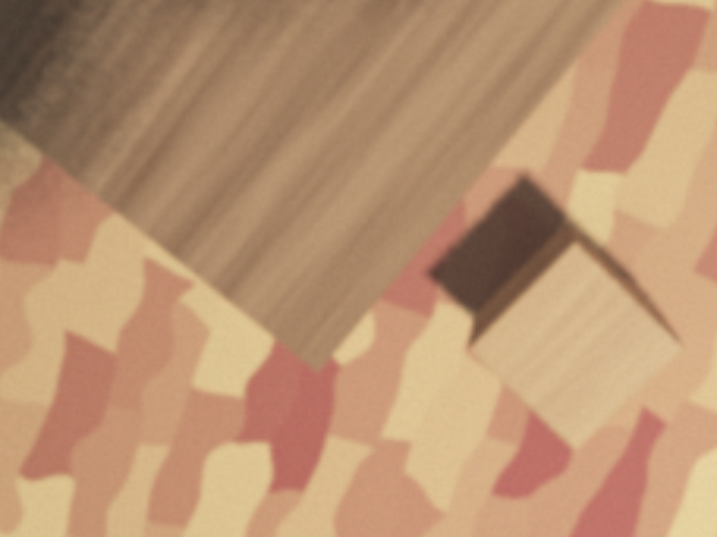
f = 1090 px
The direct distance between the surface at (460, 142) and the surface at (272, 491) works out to 11 centimeters.
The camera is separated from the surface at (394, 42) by 27 centimeters.
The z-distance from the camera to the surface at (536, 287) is 24 centimeters.
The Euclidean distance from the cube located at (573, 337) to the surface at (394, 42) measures 9 centimeters.
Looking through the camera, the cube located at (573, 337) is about 24 centimeters away.
